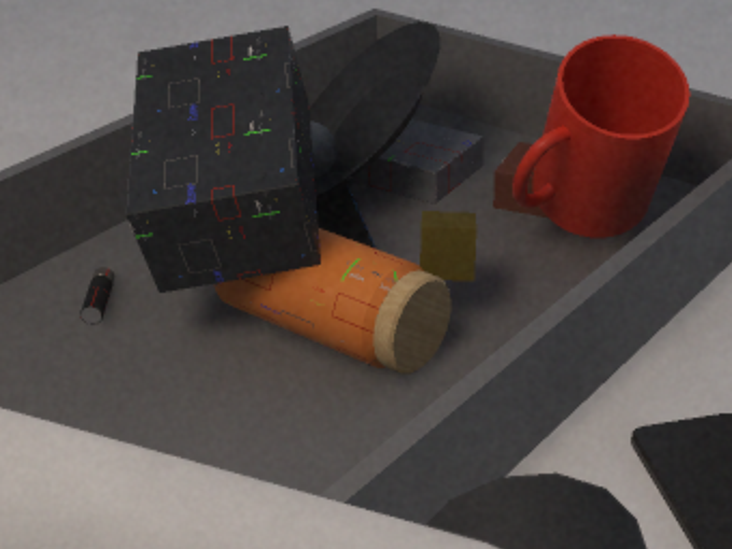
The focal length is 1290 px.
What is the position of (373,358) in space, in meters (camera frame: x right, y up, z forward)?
(0.005, -0.050, 0.774)

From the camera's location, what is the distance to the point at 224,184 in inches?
29.34

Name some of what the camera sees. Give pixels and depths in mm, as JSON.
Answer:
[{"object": "box", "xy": [425, 162], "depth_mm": 982}, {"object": "phone", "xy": [728, 491], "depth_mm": 678}, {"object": "mug", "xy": [593, 160], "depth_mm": 842}]

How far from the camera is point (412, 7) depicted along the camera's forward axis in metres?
1.373

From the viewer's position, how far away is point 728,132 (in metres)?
0.960

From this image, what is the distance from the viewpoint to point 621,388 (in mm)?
775

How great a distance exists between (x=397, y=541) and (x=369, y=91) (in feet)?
2.631

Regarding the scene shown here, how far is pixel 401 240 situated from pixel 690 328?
22.1 cm

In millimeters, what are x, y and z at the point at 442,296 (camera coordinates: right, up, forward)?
(46, -13, 782)

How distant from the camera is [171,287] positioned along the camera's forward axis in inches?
30.95

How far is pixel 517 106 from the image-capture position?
1077mm

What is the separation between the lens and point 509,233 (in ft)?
3.080

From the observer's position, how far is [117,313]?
0.861 m
